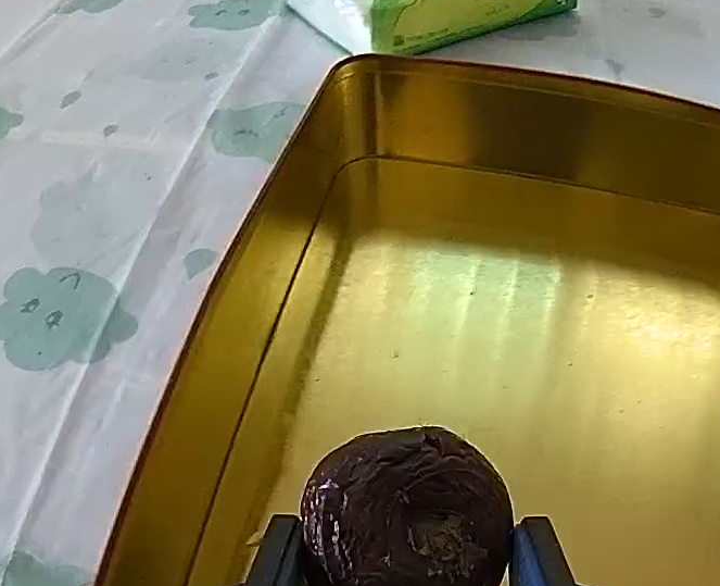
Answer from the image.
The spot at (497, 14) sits 31.0 centimeters from the camera.
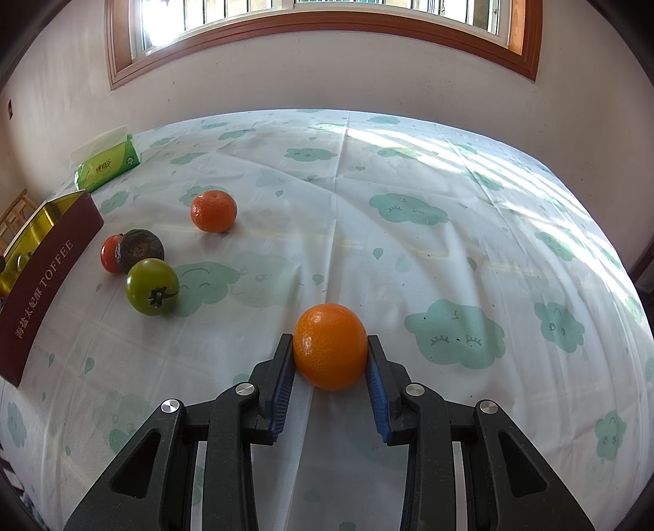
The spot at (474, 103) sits 52.0 centimeters from the camera.
